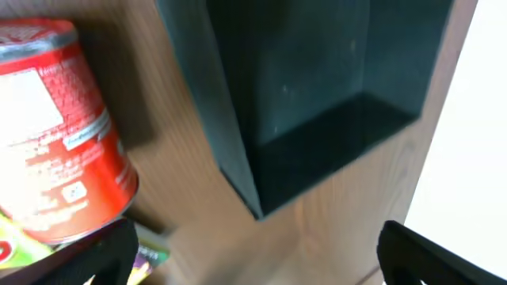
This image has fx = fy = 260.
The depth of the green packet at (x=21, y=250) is 18.9 cm.
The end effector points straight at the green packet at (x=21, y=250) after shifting 17.3 cm left and 8.2 cm down.
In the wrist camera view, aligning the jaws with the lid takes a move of 9.0 cm left and 6.6 cm up.
